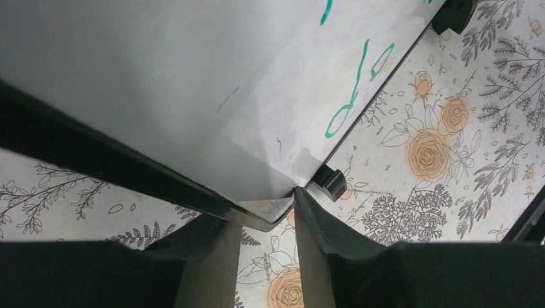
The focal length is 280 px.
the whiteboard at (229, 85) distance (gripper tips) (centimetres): 10.4
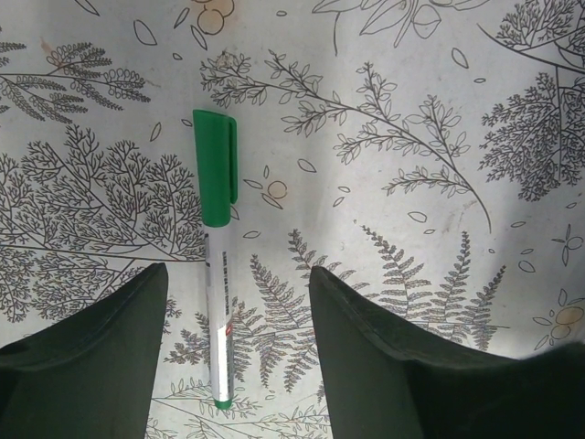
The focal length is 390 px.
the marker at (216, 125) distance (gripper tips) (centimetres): 5.5
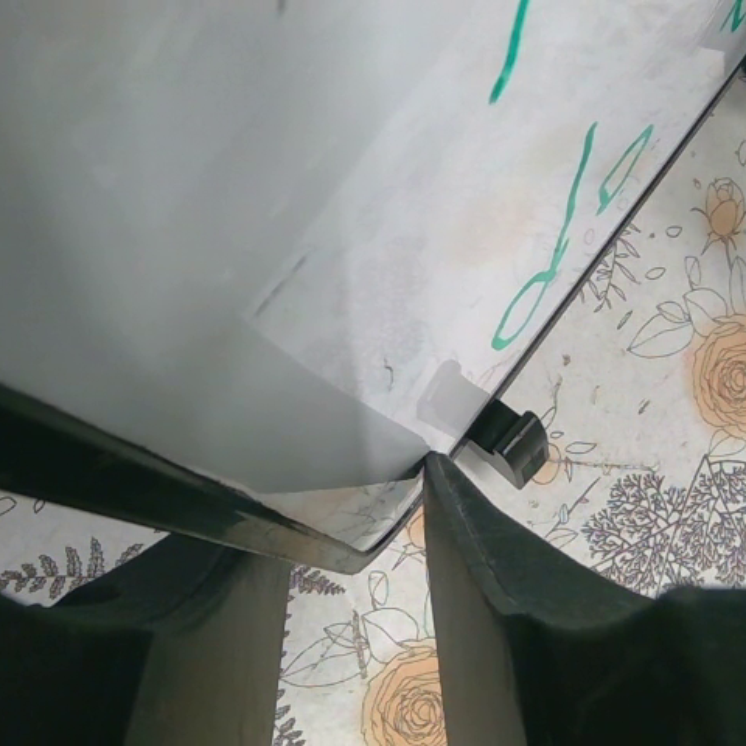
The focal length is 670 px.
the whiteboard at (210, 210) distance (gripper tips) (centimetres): 11.0
